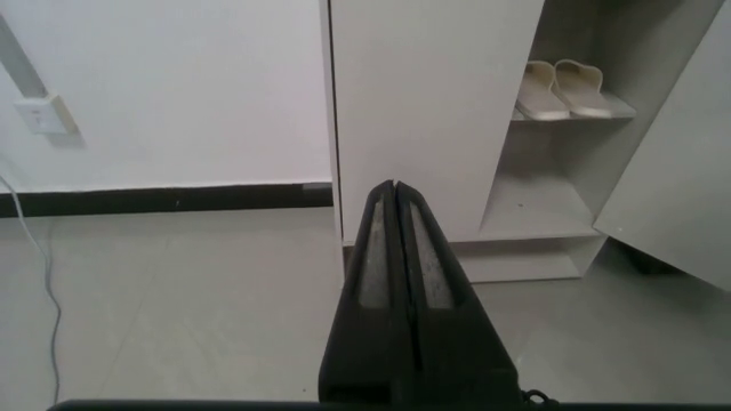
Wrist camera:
The 3D distance between the surface at column 426, row 49 and the surface at column 240, row 27 comes to 38.7 cm.
The segment joining the surface at column 178, row 290 and the surface at column 651, row 295 has a length of 95.1 cm.
The depth of the surface at column 96, row 268 is 79.4 cm.
The z-distance from the camera to the surface at column 426, row 49 is 43.3 cm.
